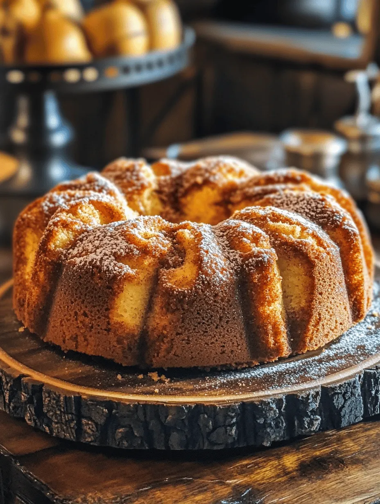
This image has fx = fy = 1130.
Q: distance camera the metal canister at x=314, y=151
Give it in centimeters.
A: 131.9 cm.
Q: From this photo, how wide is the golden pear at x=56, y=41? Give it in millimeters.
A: roughly 66 mm
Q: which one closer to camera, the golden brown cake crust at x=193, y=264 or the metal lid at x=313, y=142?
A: Looks like the golden brown cake crust.
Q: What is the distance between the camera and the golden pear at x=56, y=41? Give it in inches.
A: About 49.6 in from the camera.
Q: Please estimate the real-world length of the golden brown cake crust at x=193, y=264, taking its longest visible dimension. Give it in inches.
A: That's around 10.9 in.
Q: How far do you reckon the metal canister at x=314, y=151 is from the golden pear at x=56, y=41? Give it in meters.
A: 0.322 m
